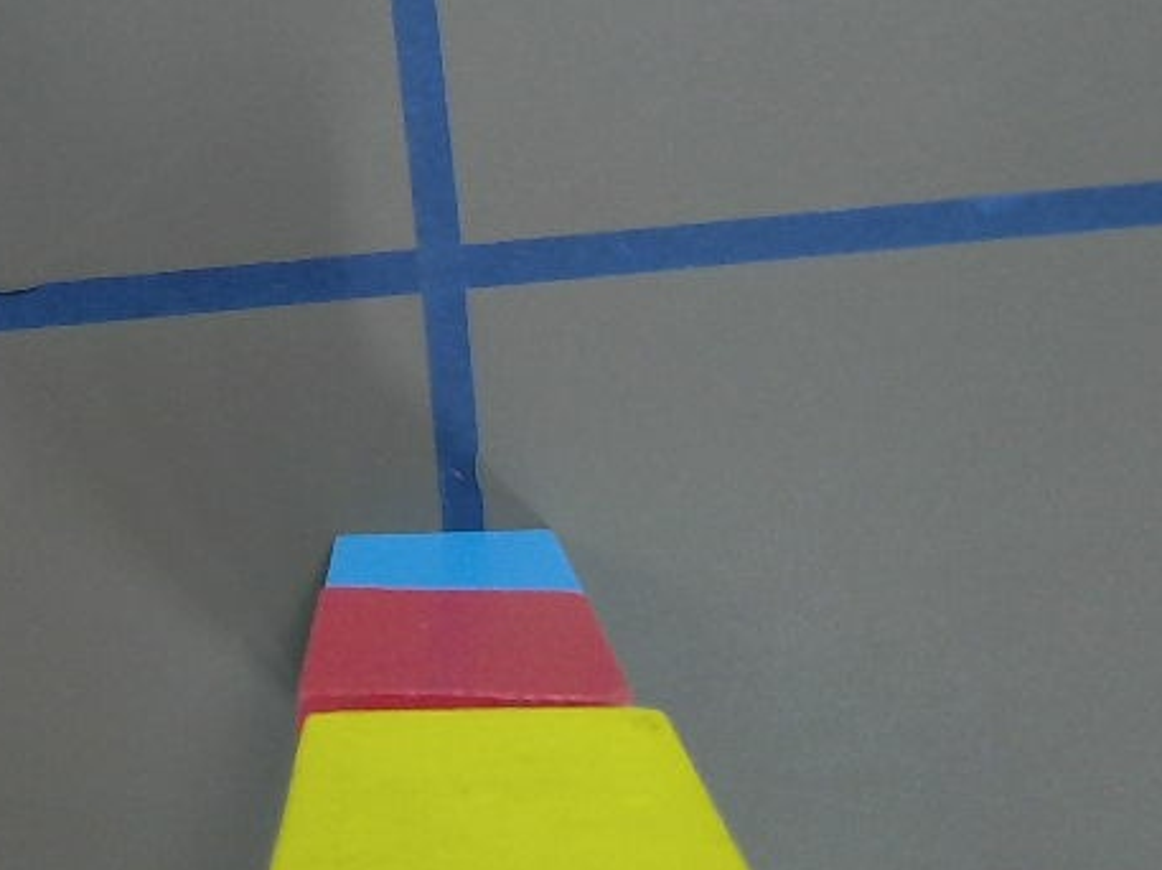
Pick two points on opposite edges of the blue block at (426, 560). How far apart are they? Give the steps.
True size ≈ 5.0 cm
Endpoints: (331, 560), (568, 560)
Apparent size = 568 - 331 = 237 px
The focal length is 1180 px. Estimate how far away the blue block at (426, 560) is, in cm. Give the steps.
Depth = focal length × true size / apparent size = 1180 × 5.0 / 237 = 24.9 cm
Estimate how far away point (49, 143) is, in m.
0.263
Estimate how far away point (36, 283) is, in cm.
26.5
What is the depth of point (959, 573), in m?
0.274
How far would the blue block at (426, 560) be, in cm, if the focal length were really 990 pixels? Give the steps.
Depth = focal length × true size / apparent size = 990 × 5.0 / 237 = 20.9 cm
